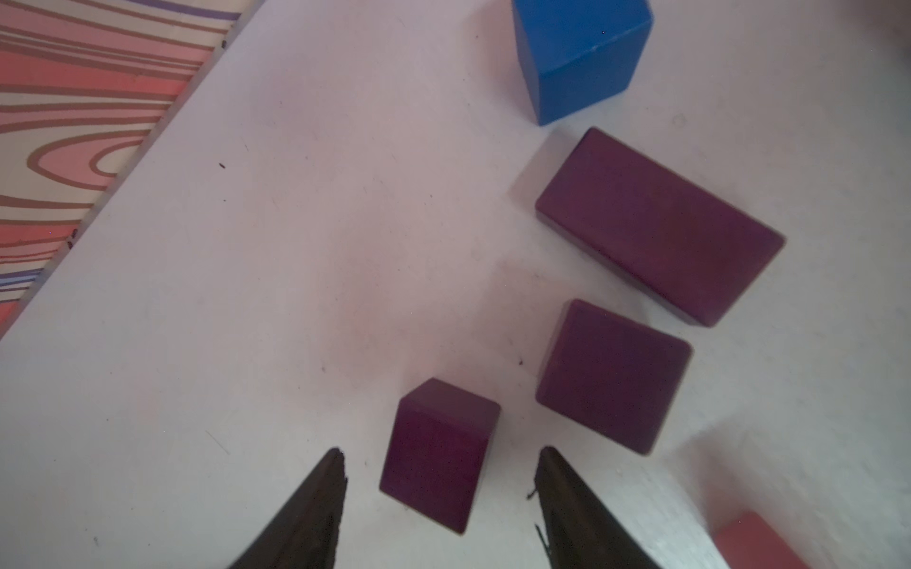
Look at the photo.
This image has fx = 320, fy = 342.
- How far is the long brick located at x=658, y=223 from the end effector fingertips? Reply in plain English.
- The gap from the gripper tips to the long brick located at x=658, y=223 is around 0.093 m.
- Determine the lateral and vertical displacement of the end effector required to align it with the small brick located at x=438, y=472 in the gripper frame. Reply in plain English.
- The lateral and vertical move bringing the gripper in line with the small brick located at x=438, y=472 is 0.001 m left and 0.007 m down.
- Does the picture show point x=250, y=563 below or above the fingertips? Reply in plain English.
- Point x=250, y=563 appears below the fingertips in the picture.
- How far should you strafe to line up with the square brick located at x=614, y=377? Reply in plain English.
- To be in line with the square brick located at x=614, y=377, the fingertips should slide 0.046 m right.
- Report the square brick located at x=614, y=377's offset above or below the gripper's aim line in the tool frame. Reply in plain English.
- The up/down move of the end effector in its own frame that lines it up with the square brick located at x=614, y=377 is 0.029 m up.
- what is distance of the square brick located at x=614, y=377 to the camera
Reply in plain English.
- The estimated depth of the square brick located at x=614, y=377 from the camera is 0.085 m.
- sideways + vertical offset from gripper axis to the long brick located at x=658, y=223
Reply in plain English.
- Aligning the claw with the long brick located at x=658, y=223 in the gripper's own frame takes 0.064 m right and 0.061 m up.
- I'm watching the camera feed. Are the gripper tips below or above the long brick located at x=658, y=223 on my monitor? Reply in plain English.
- In the shot, the gripper tips are below the long brick located at x=658, y=223.
